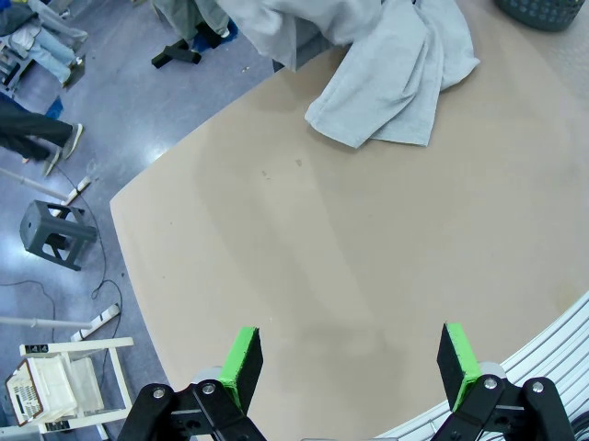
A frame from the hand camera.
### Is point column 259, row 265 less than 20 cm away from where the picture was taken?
no

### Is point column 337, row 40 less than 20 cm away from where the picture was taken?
no

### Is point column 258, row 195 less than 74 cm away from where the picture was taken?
yes

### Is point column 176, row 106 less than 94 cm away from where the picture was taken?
no

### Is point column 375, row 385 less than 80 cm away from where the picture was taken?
yes

